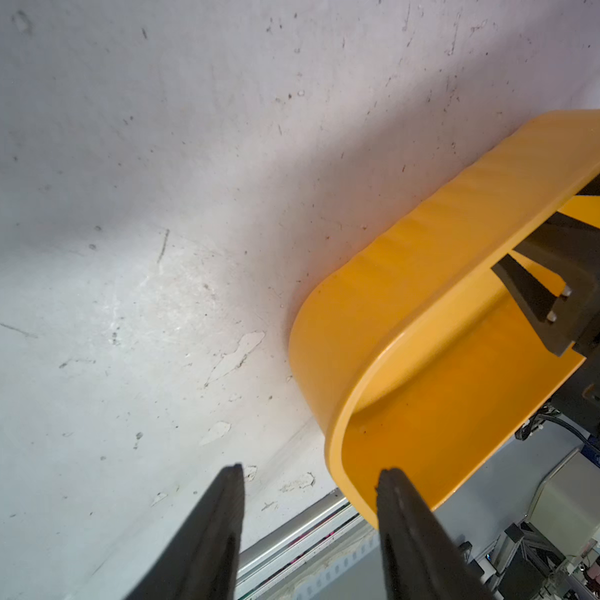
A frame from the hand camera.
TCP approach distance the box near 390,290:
6 cm
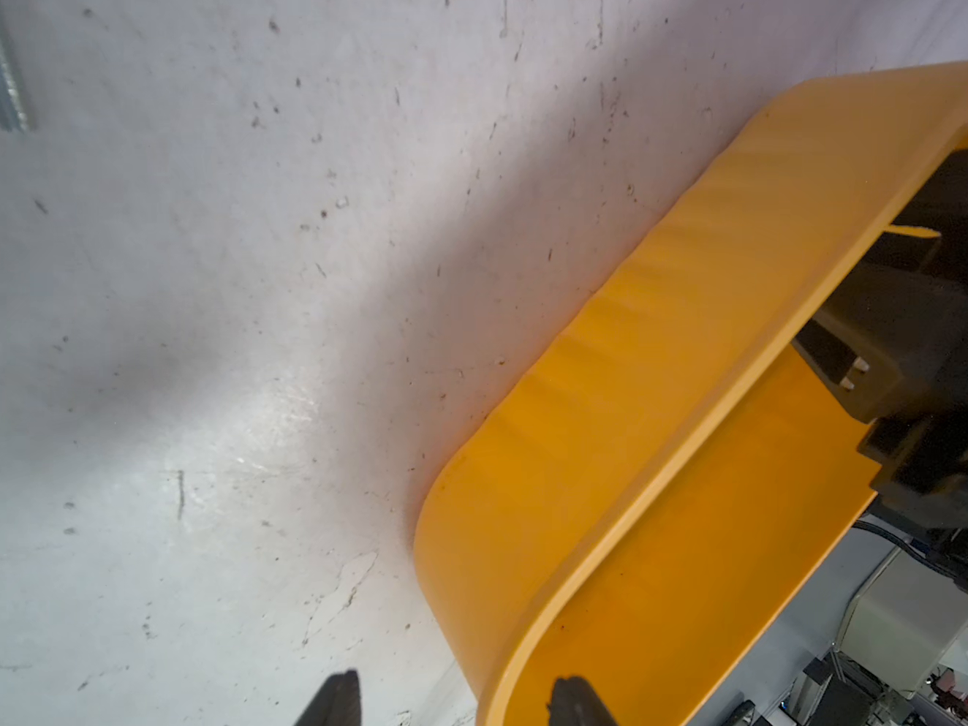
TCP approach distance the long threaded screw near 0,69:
3 cm
